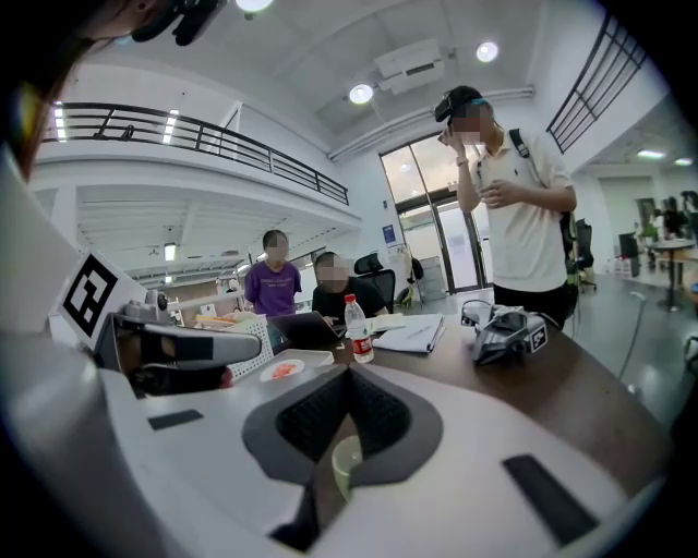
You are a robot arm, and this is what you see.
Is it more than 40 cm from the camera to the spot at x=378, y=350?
yes
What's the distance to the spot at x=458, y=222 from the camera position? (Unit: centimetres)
345.3 cm
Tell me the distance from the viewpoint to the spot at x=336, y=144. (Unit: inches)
156.6 in
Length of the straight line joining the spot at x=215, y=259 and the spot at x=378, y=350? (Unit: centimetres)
197.9 cm
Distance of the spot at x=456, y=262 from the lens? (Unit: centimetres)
358.7 cm
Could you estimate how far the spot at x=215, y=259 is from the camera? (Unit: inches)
61.1 in
